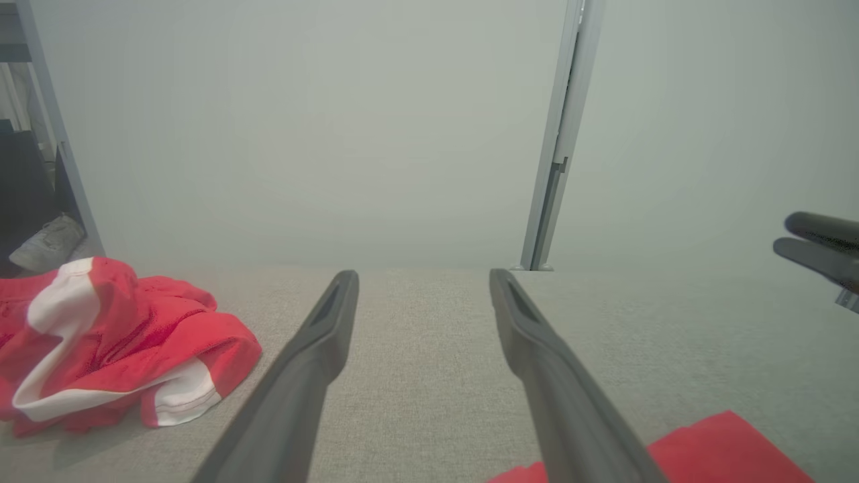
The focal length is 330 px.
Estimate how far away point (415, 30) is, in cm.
61.3
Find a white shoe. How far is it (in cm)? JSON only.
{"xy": [58, 235], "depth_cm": 96.1}
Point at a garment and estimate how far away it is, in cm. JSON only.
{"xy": [117, 339], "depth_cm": 21.2}
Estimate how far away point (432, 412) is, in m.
0.247
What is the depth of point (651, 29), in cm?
63.8
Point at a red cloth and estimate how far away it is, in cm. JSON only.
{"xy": [717, 451], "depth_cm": 19.2}
